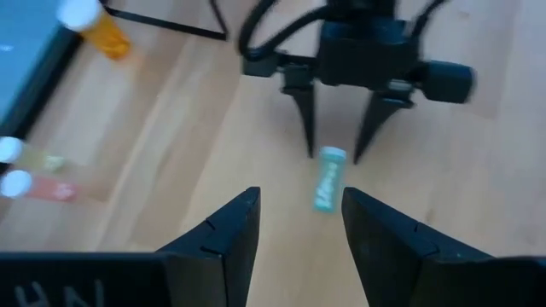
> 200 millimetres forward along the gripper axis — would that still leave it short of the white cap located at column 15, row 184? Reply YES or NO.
NO.
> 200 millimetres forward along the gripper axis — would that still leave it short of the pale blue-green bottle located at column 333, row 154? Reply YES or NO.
NO.
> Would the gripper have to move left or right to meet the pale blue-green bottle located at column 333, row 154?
Right.
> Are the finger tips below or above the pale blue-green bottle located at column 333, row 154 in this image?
Below.
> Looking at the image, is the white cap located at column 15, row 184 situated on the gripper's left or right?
Left.
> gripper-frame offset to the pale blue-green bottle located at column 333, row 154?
49 millimetres right, 40 millimetres down and 173 millimetres forward.
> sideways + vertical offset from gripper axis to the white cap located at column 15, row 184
261 millimetres left and 60 millimetres down.
